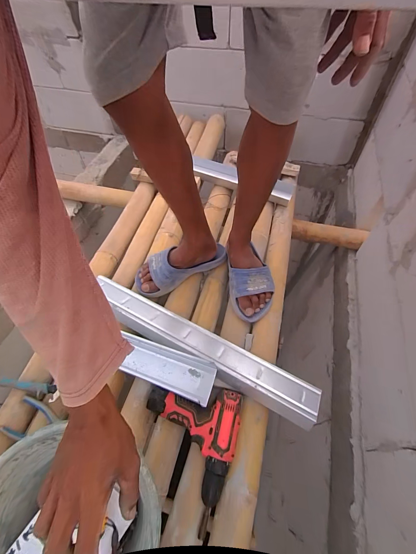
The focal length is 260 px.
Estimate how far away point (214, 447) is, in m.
0.468
